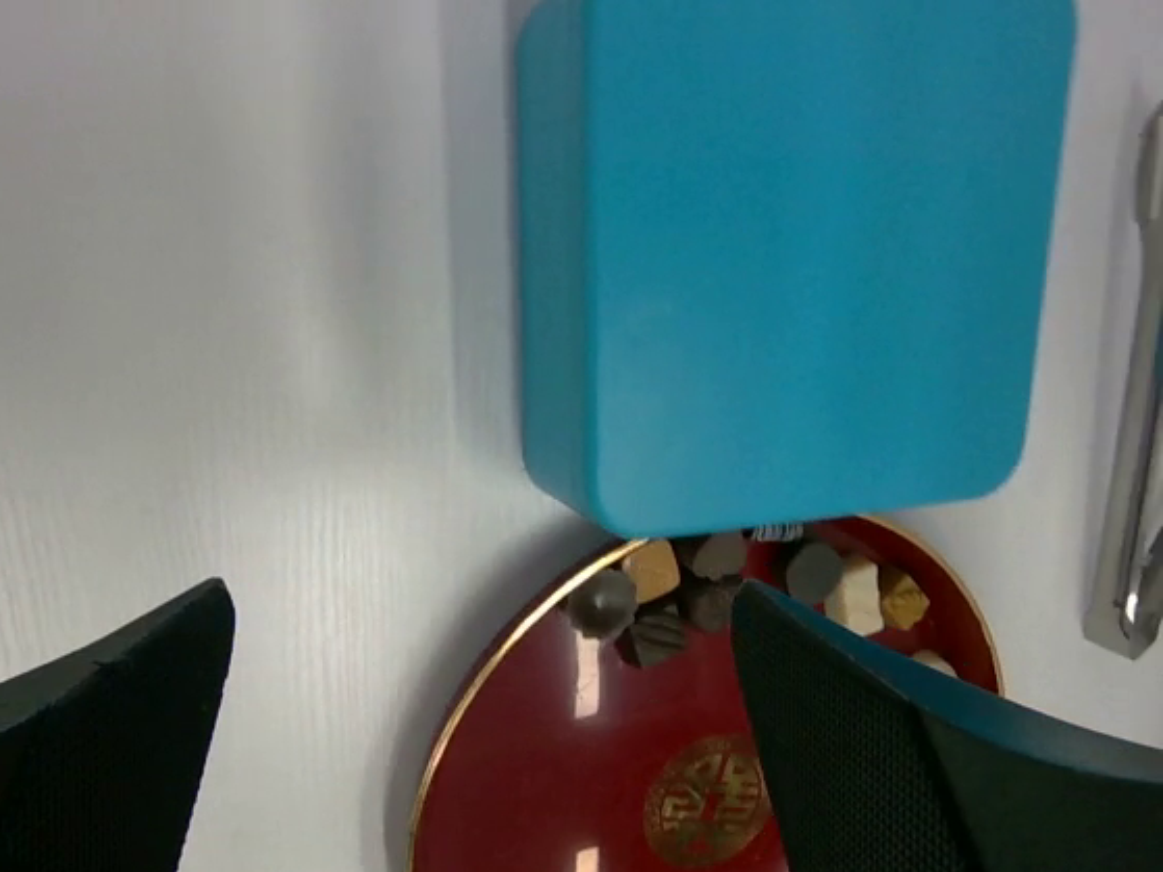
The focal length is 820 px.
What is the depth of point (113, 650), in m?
0.11
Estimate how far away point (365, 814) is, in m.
0.33
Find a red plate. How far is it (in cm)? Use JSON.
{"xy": [591, 810], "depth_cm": 36.3}
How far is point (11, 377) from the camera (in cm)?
26.3
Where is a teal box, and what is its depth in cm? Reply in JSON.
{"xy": [785, 202], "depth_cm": 25.6}
